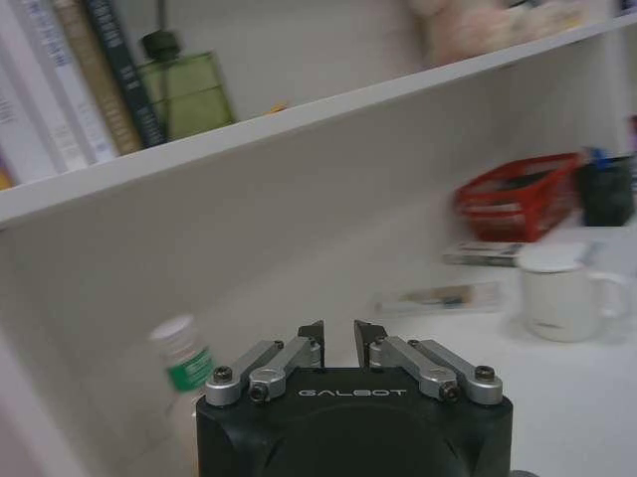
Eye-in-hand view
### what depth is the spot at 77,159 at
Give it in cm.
About 31 cm.

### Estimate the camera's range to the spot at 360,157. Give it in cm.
About 68 cm.

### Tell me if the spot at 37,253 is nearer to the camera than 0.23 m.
Nope.

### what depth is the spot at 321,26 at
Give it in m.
About 0.64 m.

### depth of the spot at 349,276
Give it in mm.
About 691 mm.

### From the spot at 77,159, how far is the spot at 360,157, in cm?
About 46 cm.

